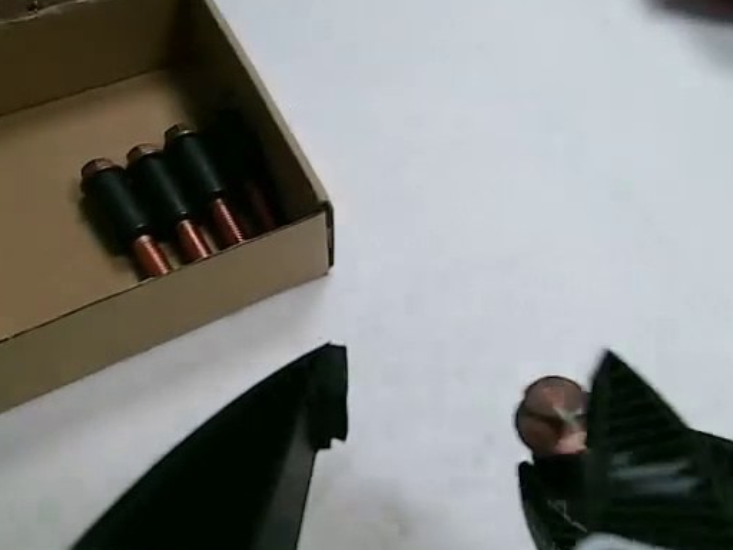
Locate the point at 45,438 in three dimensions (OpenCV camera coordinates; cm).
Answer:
(-12.5, 6.4, 25.5)

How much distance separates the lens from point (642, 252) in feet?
1.009

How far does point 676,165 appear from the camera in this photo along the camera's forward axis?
13.21 inches

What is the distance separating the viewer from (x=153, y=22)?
325 millimetres

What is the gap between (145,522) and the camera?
8.5 cm

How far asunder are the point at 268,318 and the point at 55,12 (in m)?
0.173

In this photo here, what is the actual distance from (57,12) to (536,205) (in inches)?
9.56

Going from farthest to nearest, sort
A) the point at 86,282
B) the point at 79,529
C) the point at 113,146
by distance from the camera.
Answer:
1. the point at 113,146
2. the point at 86,282
3. the point at 79,529

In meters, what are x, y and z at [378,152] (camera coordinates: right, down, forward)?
(0.006, -0.063, 0.333)

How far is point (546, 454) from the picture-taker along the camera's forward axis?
0.495 ft

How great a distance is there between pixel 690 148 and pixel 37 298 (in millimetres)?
329

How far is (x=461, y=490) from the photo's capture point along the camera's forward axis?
0.824 feet

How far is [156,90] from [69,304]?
0.126m

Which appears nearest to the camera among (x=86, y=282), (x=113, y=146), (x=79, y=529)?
(x=79, y=529)

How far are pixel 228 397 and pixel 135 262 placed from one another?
7.8 cm

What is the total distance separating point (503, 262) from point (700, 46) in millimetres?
203

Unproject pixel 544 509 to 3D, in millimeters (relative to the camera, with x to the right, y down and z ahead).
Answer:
(40, 52, 144)

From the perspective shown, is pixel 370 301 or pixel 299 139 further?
pixel 299 139

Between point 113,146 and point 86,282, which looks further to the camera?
point 113,146

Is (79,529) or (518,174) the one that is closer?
(79,529)

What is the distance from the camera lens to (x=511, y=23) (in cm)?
38.4

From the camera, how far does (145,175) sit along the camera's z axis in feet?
0.967

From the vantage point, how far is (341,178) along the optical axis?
32.4 cm
